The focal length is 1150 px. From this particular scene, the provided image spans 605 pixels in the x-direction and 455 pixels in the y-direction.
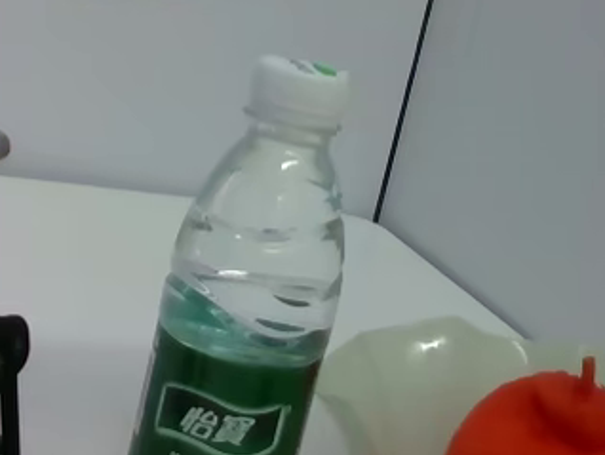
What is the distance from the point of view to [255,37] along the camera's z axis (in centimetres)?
84.1

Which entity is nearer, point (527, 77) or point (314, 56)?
point (527, 77)

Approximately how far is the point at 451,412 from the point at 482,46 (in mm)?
361

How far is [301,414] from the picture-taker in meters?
0.403

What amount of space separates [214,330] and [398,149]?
543 mm

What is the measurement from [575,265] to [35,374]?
332 millimetres

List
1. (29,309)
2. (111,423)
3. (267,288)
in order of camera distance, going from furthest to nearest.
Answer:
(29,309) > (111,423) > (267,288)

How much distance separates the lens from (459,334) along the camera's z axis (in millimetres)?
540

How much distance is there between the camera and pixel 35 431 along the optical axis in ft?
1.569

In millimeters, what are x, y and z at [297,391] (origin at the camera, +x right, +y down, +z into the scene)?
(-2, 55, 393)

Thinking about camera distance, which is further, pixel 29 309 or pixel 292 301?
pixel 29 309

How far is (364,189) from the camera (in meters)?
0.915

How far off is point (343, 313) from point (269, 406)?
1.016 feet

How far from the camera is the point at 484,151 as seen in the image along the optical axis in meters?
0.794

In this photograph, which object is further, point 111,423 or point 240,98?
point 240,98

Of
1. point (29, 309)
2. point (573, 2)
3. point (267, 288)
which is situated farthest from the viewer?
point (573, 2)

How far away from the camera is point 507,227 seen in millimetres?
762

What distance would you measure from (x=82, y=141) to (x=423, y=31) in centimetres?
27.1

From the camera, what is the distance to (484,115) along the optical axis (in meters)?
0.798

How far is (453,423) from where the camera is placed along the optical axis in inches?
20.44

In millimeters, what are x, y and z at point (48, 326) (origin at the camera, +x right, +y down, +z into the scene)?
(-125, 49, 581)

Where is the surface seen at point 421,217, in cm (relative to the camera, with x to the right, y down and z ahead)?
(9.0, -0.7, 86.5)

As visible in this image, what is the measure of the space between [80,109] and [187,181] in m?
0.097
